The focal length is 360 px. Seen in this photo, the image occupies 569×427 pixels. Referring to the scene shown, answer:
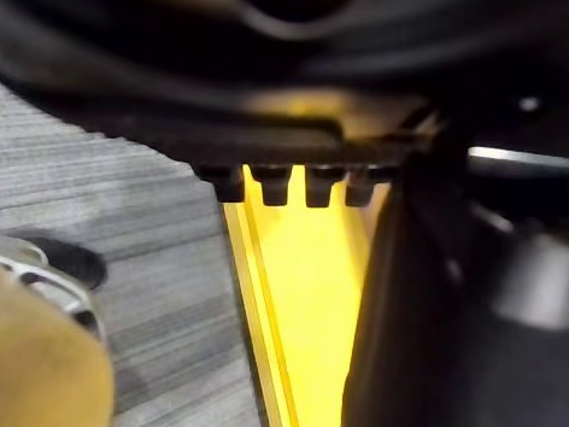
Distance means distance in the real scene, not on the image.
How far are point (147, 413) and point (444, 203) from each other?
0.651 m

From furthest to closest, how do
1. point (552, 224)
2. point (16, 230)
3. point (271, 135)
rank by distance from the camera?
point (16, 230) → point (271, 135) → point (552, 224)

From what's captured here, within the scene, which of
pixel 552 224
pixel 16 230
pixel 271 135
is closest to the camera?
pixel 552 224

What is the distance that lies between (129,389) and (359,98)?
0.631m

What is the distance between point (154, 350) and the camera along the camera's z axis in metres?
0.579

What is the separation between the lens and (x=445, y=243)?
0.047 metres

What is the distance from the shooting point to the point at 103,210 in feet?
1.852

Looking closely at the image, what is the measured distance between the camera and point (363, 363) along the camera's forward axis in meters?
0.066

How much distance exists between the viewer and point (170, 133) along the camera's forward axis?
0.067 metres

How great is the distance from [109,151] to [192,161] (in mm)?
553

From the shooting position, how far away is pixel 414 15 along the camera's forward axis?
44 millimetres

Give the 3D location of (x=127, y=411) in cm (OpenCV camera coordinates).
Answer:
(-23.8, 30.2, 55.4)

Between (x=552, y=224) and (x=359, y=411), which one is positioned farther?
(x=359, y=411)

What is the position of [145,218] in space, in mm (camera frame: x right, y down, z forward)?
(-223, 10, 589)

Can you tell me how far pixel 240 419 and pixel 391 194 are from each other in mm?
685

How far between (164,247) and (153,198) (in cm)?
8.3

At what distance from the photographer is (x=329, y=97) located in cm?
5.3

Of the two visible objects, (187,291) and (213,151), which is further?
(187,291)

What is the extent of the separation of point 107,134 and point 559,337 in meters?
0.075

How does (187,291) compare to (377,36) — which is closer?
(377,36)

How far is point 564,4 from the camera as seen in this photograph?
0.041 metres

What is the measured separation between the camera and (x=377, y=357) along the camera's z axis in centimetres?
6.1

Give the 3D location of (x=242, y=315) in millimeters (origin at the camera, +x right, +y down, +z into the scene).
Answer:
(-74, 184, 645)
